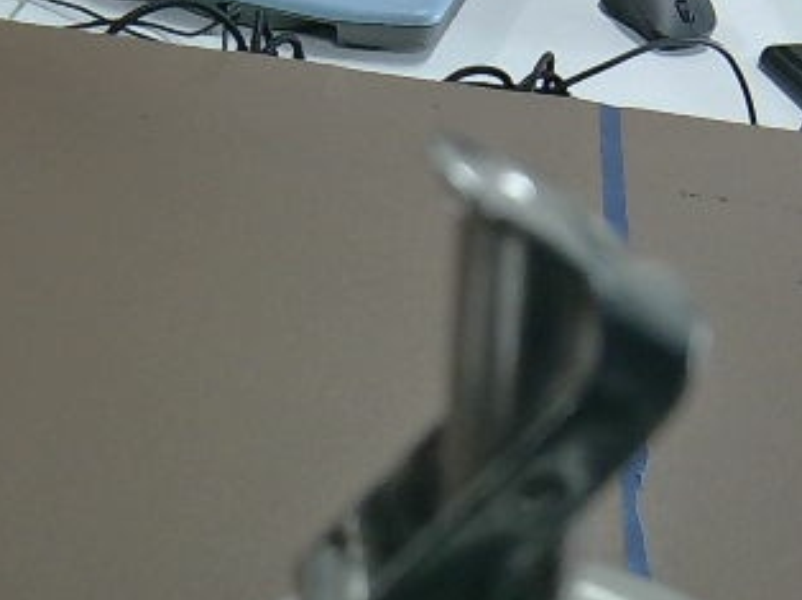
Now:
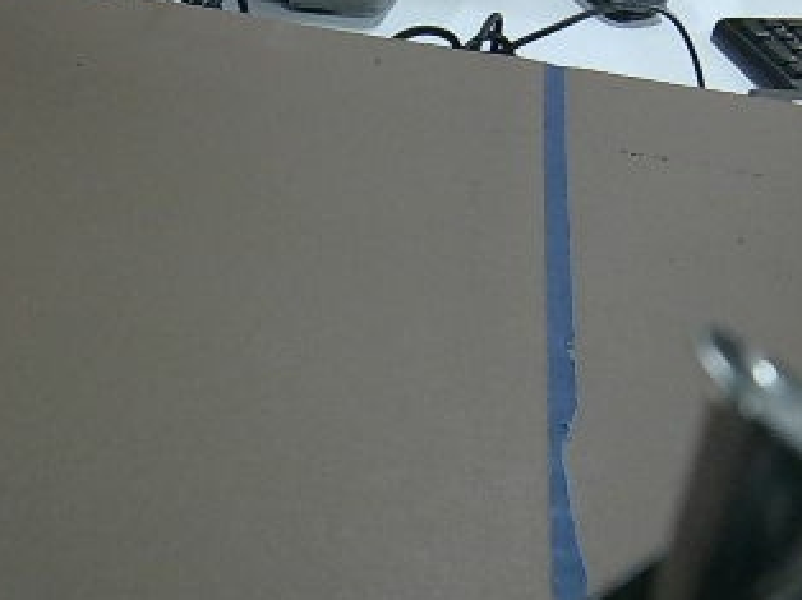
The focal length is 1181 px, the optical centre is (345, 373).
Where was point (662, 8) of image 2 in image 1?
[709, 38]
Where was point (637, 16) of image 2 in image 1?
[684, 45]
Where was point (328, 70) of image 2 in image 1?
[386, 116]
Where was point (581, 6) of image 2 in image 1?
[628, 38]
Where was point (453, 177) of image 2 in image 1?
hidden
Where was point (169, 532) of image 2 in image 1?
[256, 591]
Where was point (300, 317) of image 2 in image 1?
[371, 370]
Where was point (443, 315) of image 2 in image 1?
hidden
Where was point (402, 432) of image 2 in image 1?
hidden
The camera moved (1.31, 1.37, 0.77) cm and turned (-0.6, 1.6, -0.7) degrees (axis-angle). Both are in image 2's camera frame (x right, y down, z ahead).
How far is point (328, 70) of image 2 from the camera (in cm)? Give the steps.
In image 1: (386, 116)
Lens distortion: small
Without the rotation = (386, 116) rotated by (0.6, -1.6, 0.7) degrees = (356, 103)
Parallax in y = 103 - 70 = 33 px
Pixels from centre = 103 - 373 = -270 px
Depth = (focal length × move down - pixels from centre × move ahead) / parallax = (1181 × 1.37 - (-270) × 0.77) / 33 = (1617.97 - (-207.9)) / 33 = 1825.87 / 33 = 55.3 cm
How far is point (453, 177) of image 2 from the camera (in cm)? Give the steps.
In image 1: hidden, so can't triangulate
Depth by eye ≈ 49.5 cm
